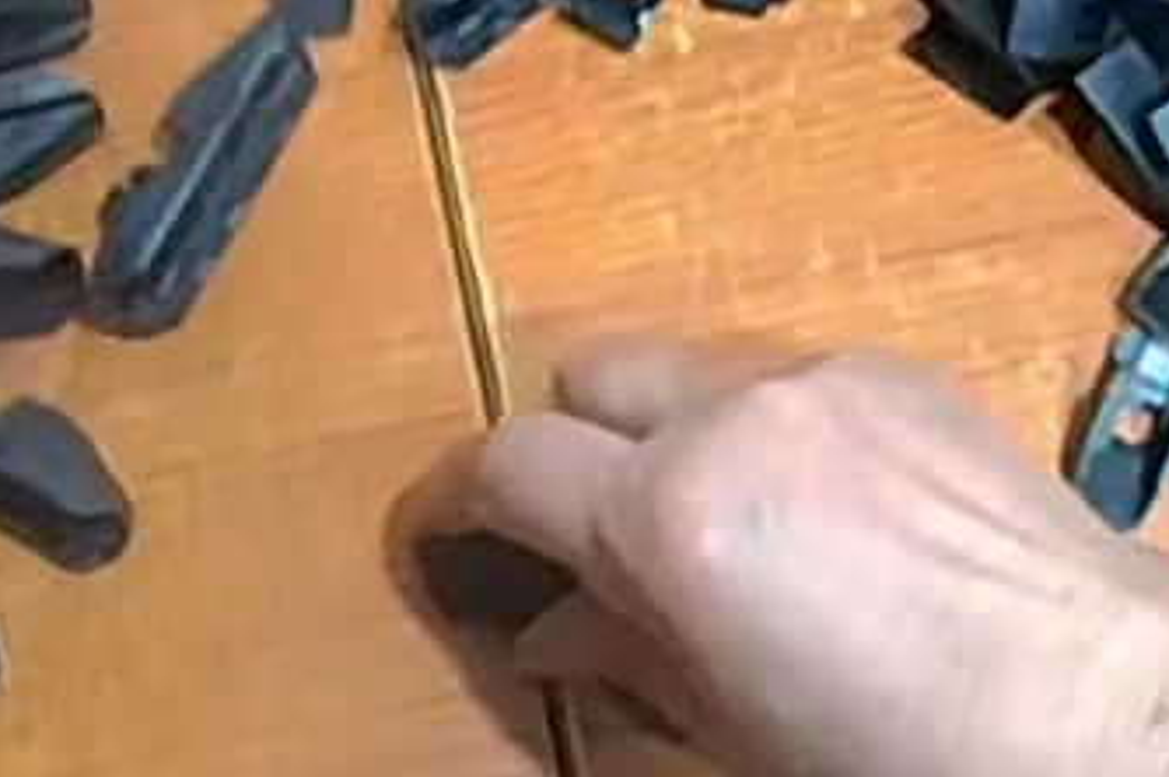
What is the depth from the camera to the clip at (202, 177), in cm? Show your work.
Edge pixels: (281, 16), (101, 332)
True size across the line of sight ≈ 7.6 cm
Apparent size = √((281 − 101)² + (332 − 16)²) = 364 px
Focal length ≈ 2020 px
Distance = focal length × true size / apparent size = 2020 × 7.6 / 364 = 42.2 cm
